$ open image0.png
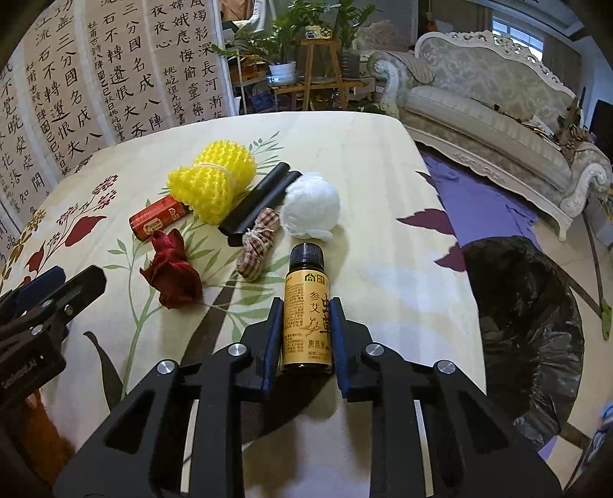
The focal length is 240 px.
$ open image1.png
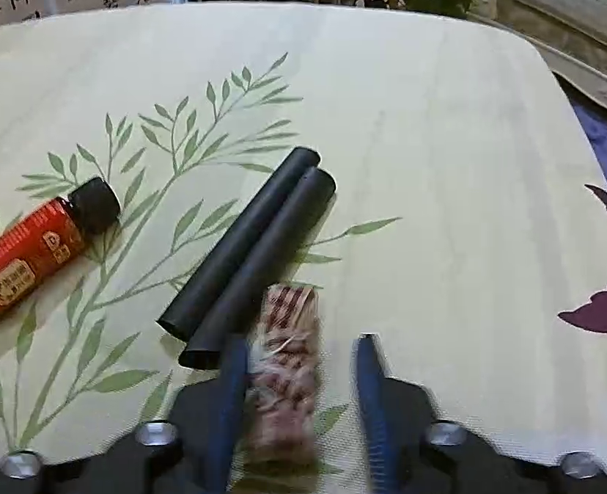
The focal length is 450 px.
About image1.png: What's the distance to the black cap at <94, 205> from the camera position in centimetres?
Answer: Approximately 15.7 cm.
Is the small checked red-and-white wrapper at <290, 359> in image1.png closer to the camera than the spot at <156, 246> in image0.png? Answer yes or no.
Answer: Yes.
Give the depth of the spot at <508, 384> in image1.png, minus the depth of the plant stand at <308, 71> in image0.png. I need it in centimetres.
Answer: -88.8 cm.
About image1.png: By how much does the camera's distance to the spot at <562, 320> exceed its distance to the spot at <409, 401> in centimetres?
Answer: Approximately 4.7 cm.
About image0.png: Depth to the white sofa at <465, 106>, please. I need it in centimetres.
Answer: Approximately 101.8 cm.
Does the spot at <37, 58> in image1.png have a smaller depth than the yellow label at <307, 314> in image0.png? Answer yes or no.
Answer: No.
